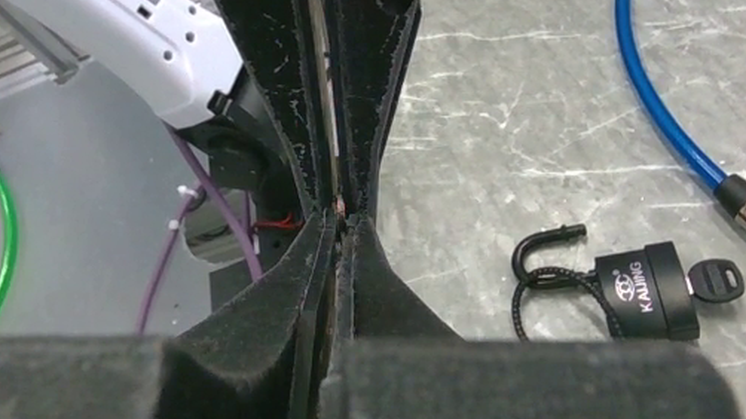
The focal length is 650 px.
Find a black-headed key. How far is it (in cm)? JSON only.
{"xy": [712, 275], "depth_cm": 37.7}
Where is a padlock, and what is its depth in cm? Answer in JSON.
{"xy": [644, 294], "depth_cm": 37.5}
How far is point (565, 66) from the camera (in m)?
0.513
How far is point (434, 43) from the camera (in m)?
0.569
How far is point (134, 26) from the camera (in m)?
0.357
